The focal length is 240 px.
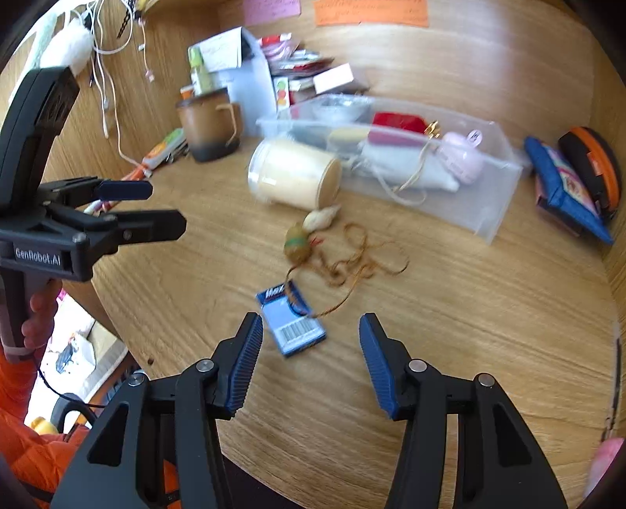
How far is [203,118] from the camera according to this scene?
288mm

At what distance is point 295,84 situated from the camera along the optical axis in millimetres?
317

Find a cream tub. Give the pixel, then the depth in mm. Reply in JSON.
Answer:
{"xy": [293, 178], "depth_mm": 186}

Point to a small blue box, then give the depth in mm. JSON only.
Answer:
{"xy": [292, 323], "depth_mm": 137}

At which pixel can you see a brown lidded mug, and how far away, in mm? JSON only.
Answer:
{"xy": [209, 123], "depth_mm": 296}

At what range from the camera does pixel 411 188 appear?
192mm

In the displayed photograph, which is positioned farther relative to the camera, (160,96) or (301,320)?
(160,96)

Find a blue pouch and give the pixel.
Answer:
(563, 188)

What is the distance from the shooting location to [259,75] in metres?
0.308

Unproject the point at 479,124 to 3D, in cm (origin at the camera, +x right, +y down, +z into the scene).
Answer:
(21.4, -17.2, 21.2)

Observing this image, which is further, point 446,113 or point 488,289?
point 446,113

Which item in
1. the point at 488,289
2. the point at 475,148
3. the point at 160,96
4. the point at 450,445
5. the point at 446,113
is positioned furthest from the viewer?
the point at 160,96

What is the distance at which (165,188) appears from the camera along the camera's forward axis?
0.308 m

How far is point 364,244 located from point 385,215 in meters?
0.044

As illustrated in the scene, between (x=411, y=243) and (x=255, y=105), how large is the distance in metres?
0.367

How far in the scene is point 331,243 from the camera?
0.189 metres

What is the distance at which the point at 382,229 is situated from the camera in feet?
0.641

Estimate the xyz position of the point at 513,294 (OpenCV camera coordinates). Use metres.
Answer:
(0.156, 0.026, 0.135)

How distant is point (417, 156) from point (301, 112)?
7.38 inches

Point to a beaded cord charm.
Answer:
[313,242]

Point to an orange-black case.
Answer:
(594, 168)

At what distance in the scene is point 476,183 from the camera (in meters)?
0.148

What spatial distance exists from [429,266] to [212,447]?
170 millimetres
